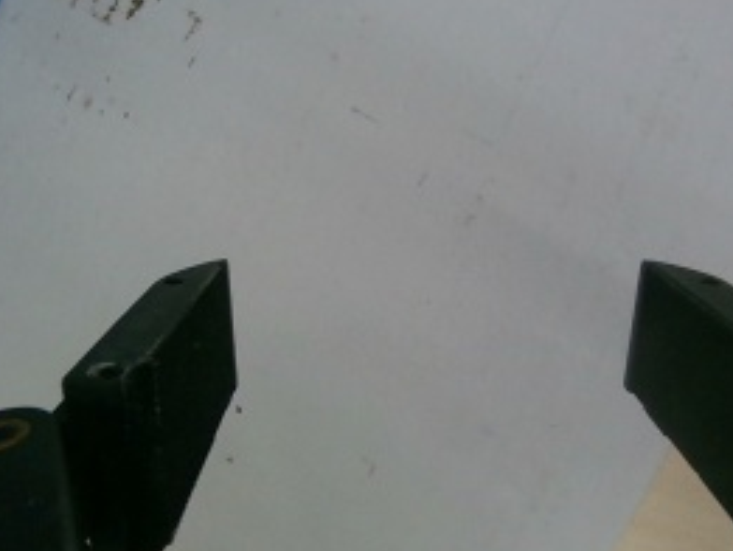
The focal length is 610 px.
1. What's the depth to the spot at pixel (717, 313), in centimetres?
8.0 cm
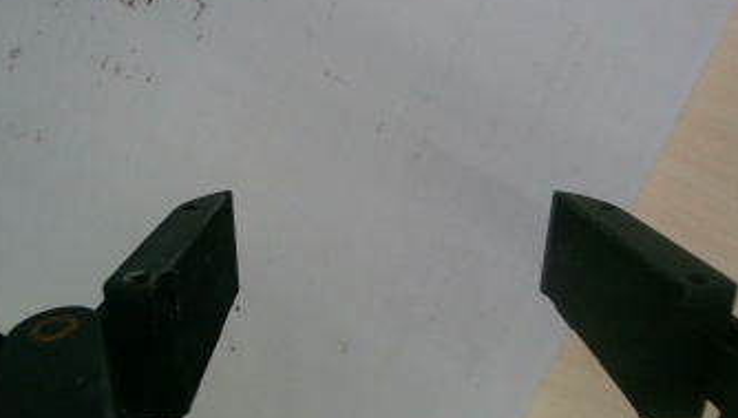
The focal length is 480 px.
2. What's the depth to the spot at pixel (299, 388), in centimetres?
27.7 cm
